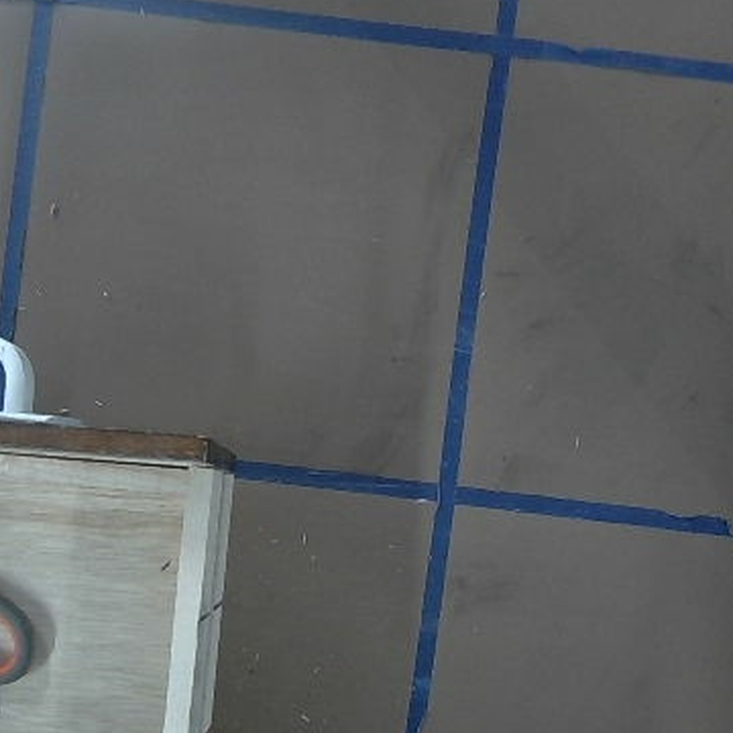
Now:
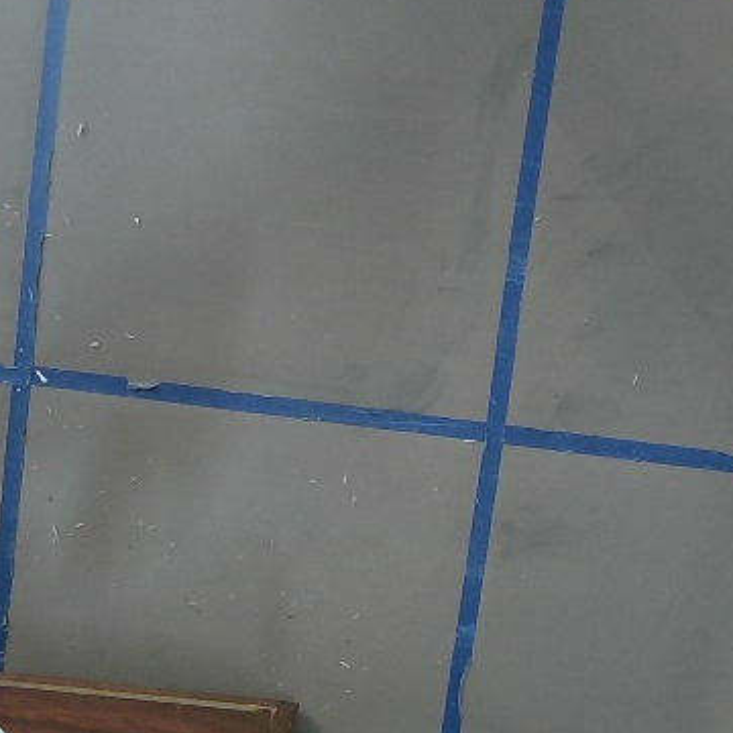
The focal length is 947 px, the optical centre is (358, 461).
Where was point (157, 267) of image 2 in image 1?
[125, 338]
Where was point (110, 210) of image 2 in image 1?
[81, 285]
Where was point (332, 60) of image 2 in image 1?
[291, 147]
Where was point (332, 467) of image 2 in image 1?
[292, 527]
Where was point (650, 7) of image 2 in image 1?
[583, 101]
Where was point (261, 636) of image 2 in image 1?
[224, 691]
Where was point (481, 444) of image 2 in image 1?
[434, 504]
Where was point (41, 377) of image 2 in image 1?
hidden
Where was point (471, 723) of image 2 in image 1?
out of view
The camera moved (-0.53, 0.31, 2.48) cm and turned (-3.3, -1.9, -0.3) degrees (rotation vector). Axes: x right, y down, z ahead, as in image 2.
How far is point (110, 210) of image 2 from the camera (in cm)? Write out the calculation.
Match in image 1: (81, 285)
Lens distortion: small
With the camera's turn undone = (81, 285) rotated by (3.3, 1.9, 0.3) degrees = (113, 228)
Parallax in y = 228 - 210 = 18 px
Pixels from centre = 228 - 461 = -233 px
Depth = (focal length * move down - pixels from centre * move ahead) / parallax = (947 * 0.31 - (-233) * 2.48) / 18 = (293.57 - (-577.84)) / 18 = 871.41 / 18 = 48.4 cm
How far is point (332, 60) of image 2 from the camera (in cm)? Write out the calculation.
Match in image 1: (291, 147)
Lens distortion: small
With the camera's turn undone = (291, 147) rotated by (3.3, 1.9, 0.3) degrees = (323, 86)
Parallax in y = 86 - 60 = 26 px
Pixels from centre = 86 - 461 = -375 px
Depth = (focal length * move down - pixels from centre * move ahead) / parallax = (947 * 0.31 - (-375) * 2.48) / 26 = (293.57 - (-930)) / 26 = 1223.57 / 26 = 47.1 cm
